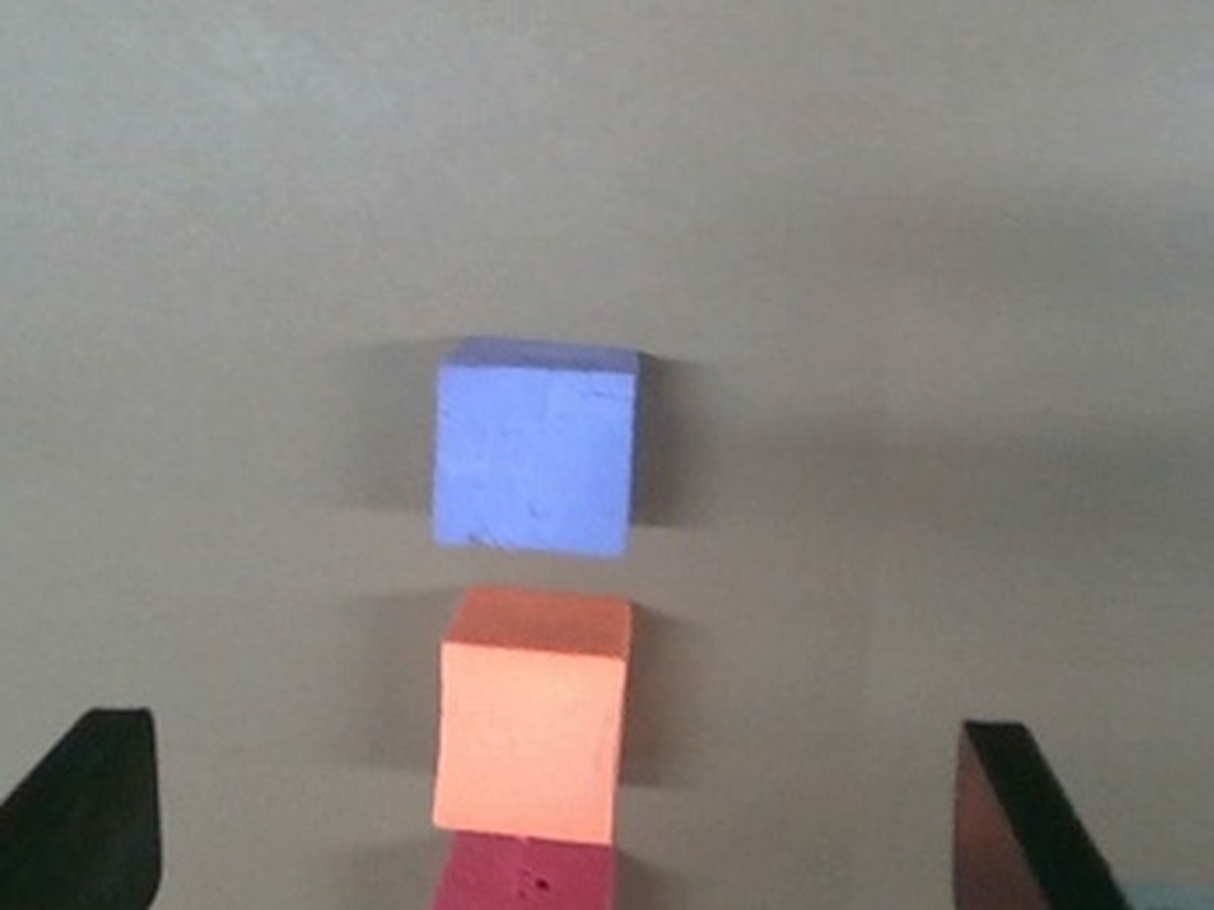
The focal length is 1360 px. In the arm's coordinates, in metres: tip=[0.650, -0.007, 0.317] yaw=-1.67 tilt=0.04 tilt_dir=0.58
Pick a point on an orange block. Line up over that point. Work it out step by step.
Orange block: pixel (537, 719)
Spot straight below the gripper: (634, 433)
Offset right in the image ~ -0.034 m
Offset up in the image ~ -0.094 m
Image right, in the arm's axes = (cos(yaw), sin(yaw)) = (cos(-1.67), sin(-1.67)) = (-0.099, -0.995)
Image up, in the arm's axes = (-sin(yaw), cos(yaw)) = (0.995, -0.099)
Move = offset right * image right + offset up * image up = -0.034 * (-0.099, -0.995) + (-0.094) * (0.995, -0.099) = (-0.090, 0.043) m
New position = tip + move = (0.650, -0.007) + (-0.090, 0.043) = (0.560, 0.036) m
Distance to move = sqrt((-0.090)**2 + 0.043**2) = 0.100 m
Lined up before the move (within 0.02 m)? 0.100 >= 0.02, so no
